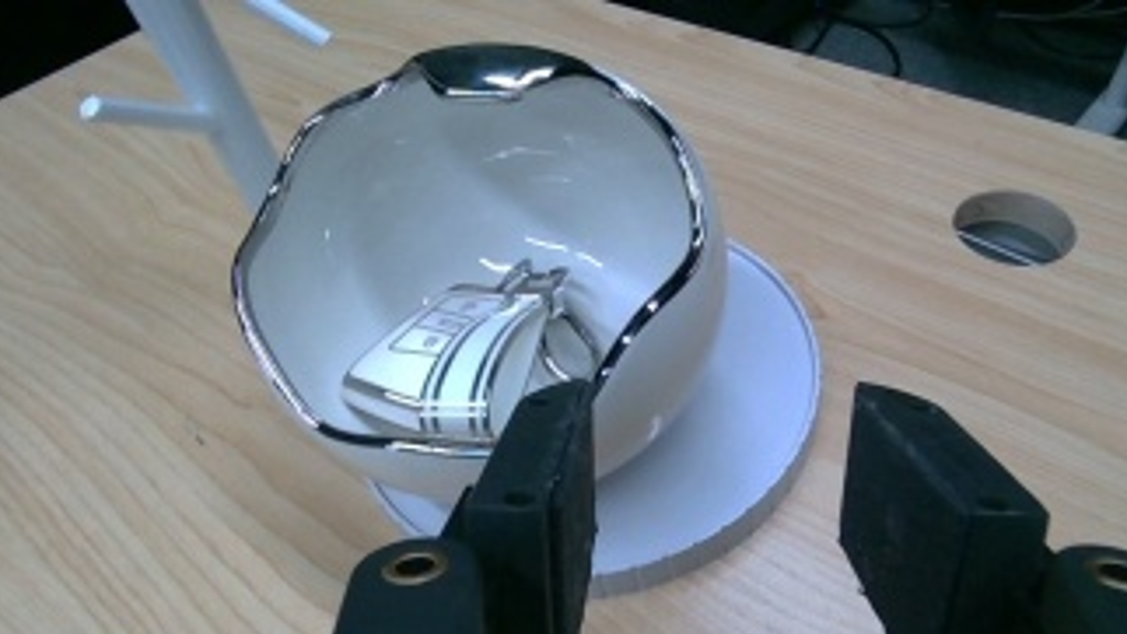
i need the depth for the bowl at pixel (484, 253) approximately 26.9 centimetres
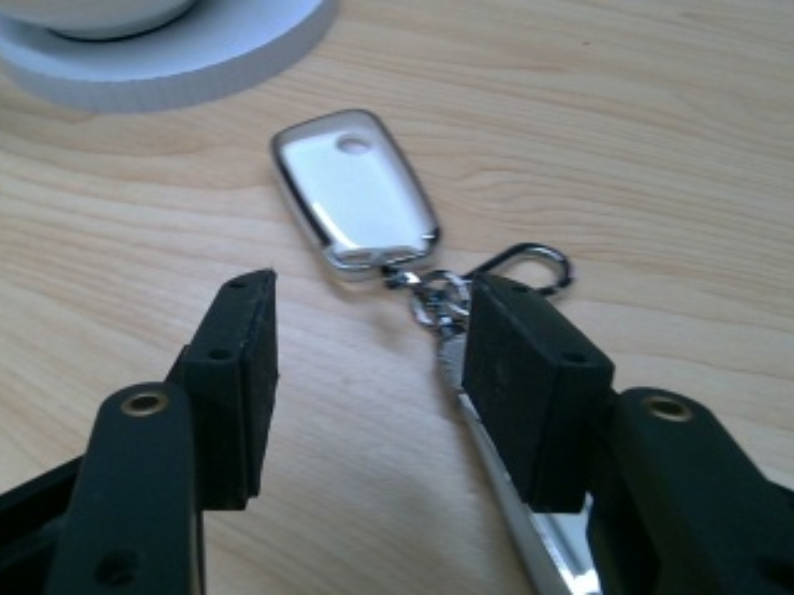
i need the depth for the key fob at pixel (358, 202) approximately 17.0 centimetres
